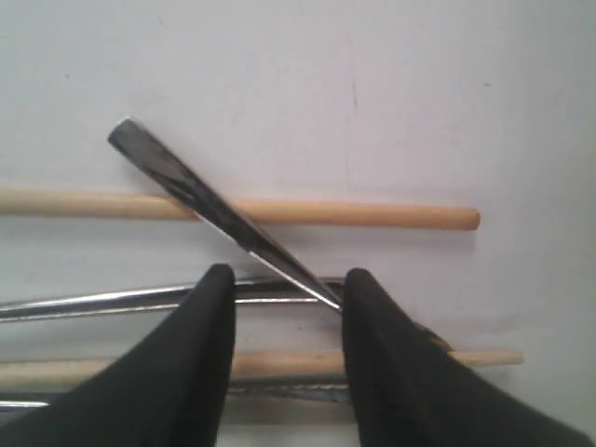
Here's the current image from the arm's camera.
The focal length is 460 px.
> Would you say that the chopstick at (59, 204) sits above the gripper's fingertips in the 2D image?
yes
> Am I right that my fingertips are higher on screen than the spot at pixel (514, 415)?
yes
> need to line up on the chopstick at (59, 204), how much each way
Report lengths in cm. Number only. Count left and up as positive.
(6.9, 2.7)
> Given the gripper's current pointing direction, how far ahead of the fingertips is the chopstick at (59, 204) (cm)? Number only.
2.4
